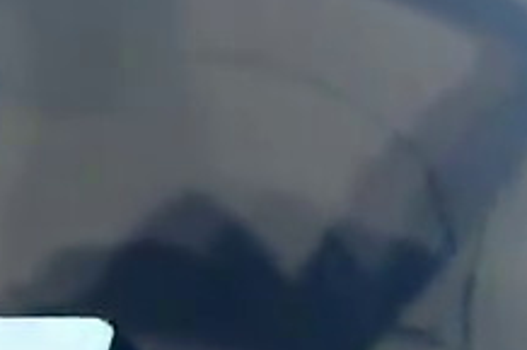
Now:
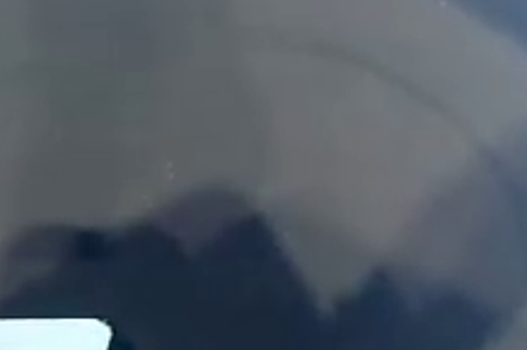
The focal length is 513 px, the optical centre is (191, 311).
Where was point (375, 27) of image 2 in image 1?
[316, 35]
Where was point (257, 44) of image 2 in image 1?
[218, 54]
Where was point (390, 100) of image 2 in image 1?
[325, 92]
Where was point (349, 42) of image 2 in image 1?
[292, 48]
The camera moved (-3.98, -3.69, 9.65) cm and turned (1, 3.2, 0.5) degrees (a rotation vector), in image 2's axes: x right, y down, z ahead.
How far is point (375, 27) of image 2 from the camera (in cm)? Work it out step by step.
Same point in image 1: (316, 35)
Lens distortion: too large to triangulate
Depth by eye ~ 27.8 cm
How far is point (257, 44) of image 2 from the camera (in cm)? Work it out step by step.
Same point in image 1: (218, 54)
Lens distortion: too large to triangulate
Depth by eye ~ 26.8 cm
